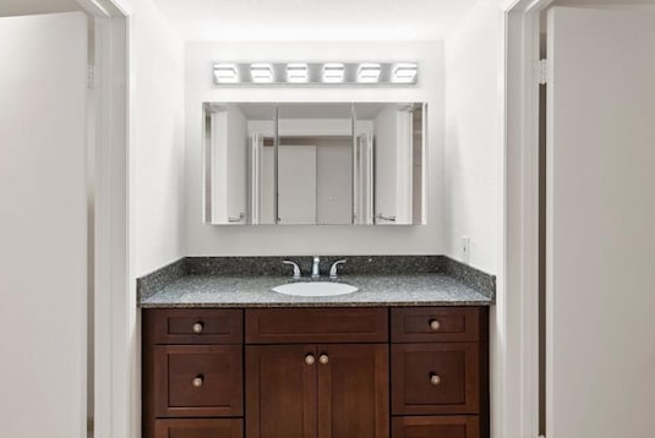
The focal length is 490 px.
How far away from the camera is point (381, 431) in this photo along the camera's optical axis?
211cm

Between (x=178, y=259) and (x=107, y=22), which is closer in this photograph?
(x=107, y=22)

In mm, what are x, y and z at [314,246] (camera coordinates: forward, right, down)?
(2793, -76, 154)

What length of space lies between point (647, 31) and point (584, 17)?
222 mm

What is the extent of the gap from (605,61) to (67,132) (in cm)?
194

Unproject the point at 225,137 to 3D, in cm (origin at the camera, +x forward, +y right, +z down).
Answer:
(269, -56, -45)

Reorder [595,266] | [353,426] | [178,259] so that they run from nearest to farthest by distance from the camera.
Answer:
[595,266] → [353,426] → [178,259]

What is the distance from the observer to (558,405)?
180 centimetres

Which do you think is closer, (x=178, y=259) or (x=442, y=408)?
(x=442, y=408)

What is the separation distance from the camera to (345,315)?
210 cm

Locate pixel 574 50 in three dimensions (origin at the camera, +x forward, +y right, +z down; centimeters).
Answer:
(176, 88, -60)

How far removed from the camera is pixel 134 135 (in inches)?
76.0

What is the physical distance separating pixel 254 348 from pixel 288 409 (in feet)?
0.96

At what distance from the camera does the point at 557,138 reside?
177 centimetres

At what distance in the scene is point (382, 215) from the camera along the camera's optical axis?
2732mm

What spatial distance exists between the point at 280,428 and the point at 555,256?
1280mm

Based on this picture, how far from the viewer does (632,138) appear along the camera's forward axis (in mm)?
1752

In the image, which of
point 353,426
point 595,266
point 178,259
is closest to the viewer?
point 595,266

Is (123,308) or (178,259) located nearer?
(123,308)

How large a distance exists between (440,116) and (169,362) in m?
1.89

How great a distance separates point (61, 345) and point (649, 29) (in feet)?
7.85

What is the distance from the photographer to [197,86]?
2.72 metres

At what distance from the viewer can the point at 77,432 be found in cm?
182
